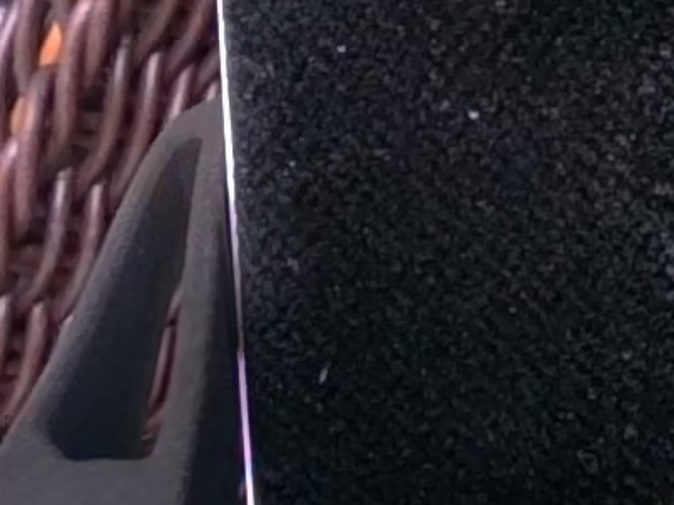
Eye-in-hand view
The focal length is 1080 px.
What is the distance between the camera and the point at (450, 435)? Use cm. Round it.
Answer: The camera is 10 cm from the point at (450, 435).
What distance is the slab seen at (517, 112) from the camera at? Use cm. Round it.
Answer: 9 cm or so.
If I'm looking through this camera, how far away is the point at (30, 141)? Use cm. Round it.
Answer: Looks like 15 cm.
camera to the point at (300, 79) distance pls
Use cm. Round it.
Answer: The camera is 10 cm from the point at (300, 79).
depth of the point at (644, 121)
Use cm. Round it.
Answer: About 9 cm from the camera.
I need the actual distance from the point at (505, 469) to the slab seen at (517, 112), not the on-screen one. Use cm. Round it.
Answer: roughly 3 cm
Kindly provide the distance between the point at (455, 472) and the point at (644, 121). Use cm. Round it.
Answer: My estimate is 4 cm.
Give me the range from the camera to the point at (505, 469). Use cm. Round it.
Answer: It's roughly 10 cm from the lens.
